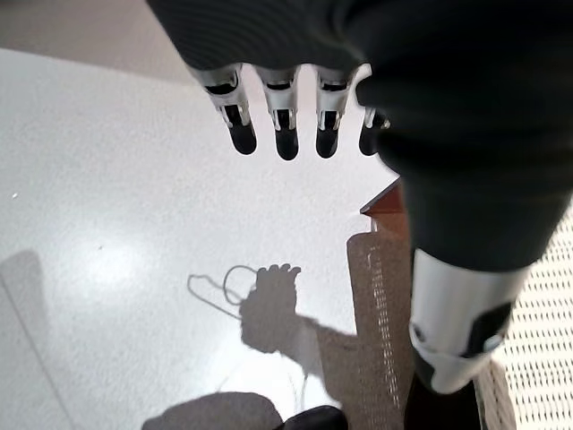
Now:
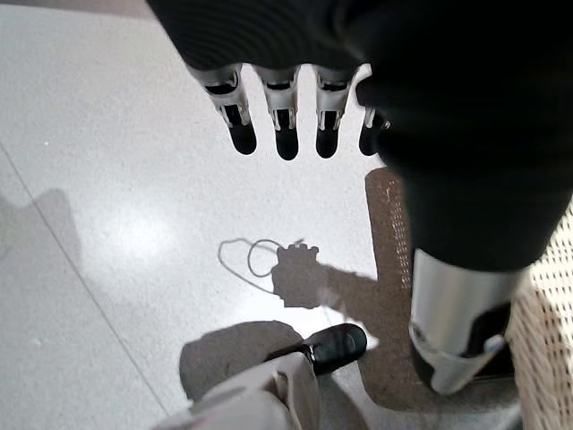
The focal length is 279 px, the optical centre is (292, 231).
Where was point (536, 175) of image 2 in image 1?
on the gripper
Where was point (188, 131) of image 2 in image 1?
[170, 188]
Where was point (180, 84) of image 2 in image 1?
[165, 141]
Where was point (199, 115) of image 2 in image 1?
[182, 172]
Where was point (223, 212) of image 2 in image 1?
[200, 276]
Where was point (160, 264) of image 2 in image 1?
[126, 335]
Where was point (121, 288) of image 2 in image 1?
[79, 363]
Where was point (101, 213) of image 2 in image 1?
[66, 275]
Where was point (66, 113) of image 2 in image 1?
[40, 164]
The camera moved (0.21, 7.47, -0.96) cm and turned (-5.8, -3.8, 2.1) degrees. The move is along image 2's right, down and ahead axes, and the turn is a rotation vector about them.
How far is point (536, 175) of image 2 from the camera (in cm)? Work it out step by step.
Match in image 1: it moves with the camera, so can't triangulate
Depth by eye ≈ 5.3 cm
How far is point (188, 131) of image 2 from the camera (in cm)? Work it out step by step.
Match in image 1: (170, 188)
Lens distortion: small
Without the rotation = (170, 188) rotated by (5.8, 3.8, -2.1) degrees = (187, 164)
Shift in y = 164 − 131 = 33 px
Pixels from centre = 164 − 231 = -67 px
Depth = (focal length × move down − pixels from centre × move ahead) / shift = (279 × 7.47 − (-67) × (-0.96)) / 33 = (2084.13 − 64.32) / 33 = 2019.81 / 33 = 61.2 cm
